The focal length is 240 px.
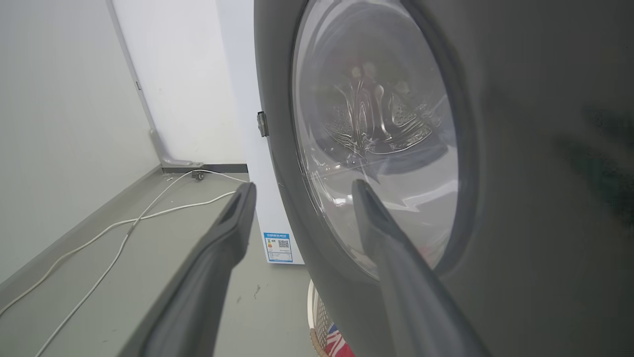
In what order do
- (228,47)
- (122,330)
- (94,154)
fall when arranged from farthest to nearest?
(94,154) → (122,330) → (228,47)

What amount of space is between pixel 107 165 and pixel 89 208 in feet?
0.574

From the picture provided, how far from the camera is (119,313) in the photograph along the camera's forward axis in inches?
24.34

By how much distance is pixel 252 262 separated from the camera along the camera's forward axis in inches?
29.24

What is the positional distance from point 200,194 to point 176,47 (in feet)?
2.077

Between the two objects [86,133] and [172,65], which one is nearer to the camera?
[86,133]

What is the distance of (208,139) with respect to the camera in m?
1.186

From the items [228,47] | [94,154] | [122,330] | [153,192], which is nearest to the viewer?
[228,47]

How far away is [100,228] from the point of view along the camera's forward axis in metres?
0.917

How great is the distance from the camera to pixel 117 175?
3.240ft

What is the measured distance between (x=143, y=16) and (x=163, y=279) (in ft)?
3.261

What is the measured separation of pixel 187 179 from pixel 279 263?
808 mm

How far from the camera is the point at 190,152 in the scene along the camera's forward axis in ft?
4.047

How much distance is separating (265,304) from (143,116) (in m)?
1.028

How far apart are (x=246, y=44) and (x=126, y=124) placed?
3.006 feet

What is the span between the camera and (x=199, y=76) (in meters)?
1.033

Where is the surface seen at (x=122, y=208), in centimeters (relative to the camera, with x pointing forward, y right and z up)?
(102.0, -82.4, -15.1)

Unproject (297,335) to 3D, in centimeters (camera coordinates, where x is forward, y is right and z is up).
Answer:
(54.9, -3.7, -37.3)

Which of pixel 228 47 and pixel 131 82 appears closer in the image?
pixel 228 47

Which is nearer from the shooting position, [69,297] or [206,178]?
[69,297]

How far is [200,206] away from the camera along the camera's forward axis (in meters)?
1.030

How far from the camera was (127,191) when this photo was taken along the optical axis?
3.412 feet

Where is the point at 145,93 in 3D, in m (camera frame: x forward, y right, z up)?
(1.097, -0.778, 0.363)
